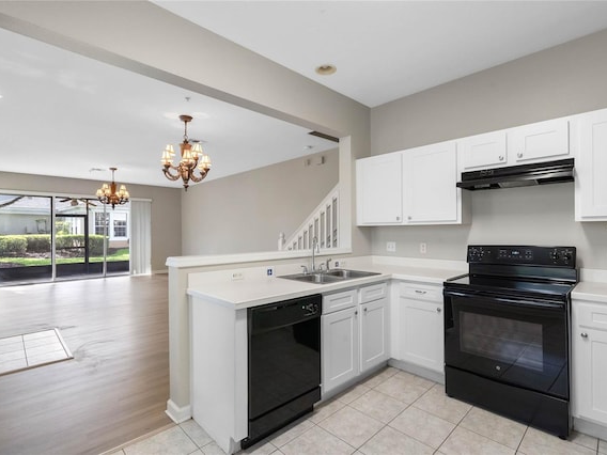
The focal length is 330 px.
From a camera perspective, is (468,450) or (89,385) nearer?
(468,450)

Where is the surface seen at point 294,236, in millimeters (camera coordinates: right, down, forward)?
(-146, 147, 5265)

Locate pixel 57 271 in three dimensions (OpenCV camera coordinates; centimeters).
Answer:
(-633, 114, 838)

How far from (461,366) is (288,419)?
1.35 meters

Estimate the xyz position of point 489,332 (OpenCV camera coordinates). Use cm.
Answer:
(133, 75, 234)

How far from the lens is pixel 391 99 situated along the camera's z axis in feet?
12.0

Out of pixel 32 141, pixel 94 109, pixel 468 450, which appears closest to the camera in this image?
pixel 468 450

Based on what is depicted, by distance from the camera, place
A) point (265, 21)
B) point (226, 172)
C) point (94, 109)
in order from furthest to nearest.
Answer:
point (226, 172)
point (94, 109)
point (265, 21)

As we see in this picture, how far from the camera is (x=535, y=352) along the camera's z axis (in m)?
2.15

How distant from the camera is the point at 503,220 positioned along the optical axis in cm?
288

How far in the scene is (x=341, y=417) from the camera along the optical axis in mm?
2319

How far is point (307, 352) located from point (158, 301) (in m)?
4.63

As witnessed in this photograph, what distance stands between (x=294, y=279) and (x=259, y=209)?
4.81 metres

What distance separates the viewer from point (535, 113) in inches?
108

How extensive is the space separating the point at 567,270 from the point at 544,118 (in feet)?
4.09

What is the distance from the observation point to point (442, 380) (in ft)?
9.12

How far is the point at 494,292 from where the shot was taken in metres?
2.29

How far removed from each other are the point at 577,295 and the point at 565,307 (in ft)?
0.43

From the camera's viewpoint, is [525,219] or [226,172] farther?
[226,172]

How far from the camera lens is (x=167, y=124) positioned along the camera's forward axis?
444cm

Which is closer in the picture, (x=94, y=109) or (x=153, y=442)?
(x=153, y=442)

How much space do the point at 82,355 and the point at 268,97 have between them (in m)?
3.29

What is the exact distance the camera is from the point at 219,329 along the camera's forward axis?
2.01 meters
